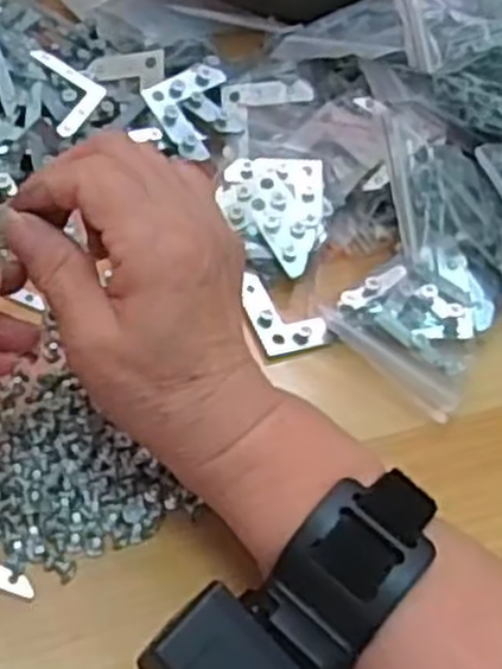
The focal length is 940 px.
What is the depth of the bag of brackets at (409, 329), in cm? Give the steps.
Opposite edges: (339, 296), (461, 400)
Real size ≈ 6.8 cm
Size in pixels = √((461 − 339)² + (400 − 296)²) = 160 px
Distance = focal length × real size / size in pixels = 940 × 6.8 / 160 = 40.0 cm
